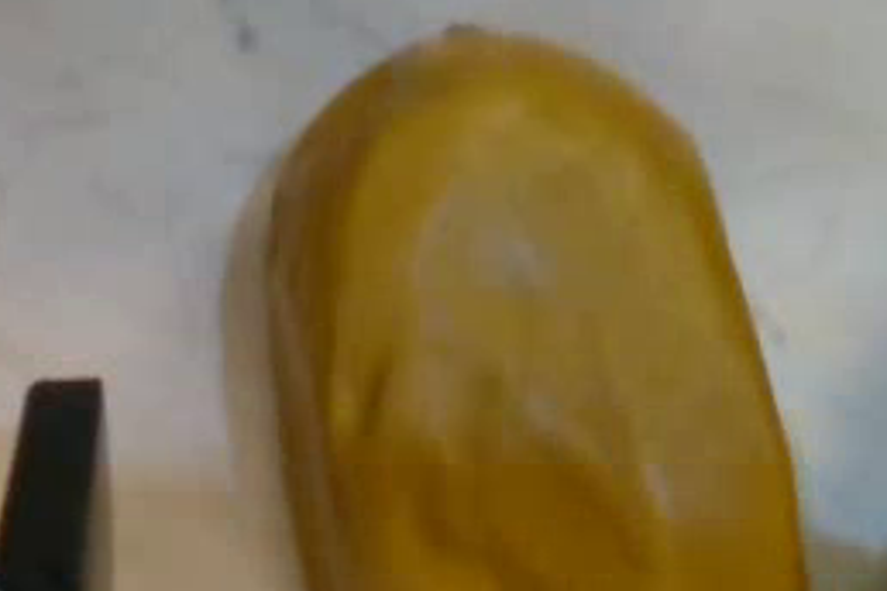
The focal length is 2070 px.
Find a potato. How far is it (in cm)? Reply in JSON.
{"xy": [534, 393], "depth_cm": 20.7}
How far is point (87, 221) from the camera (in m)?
0.270
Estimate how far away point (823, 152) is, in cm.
26.3
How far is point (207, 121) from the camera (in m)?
0.271
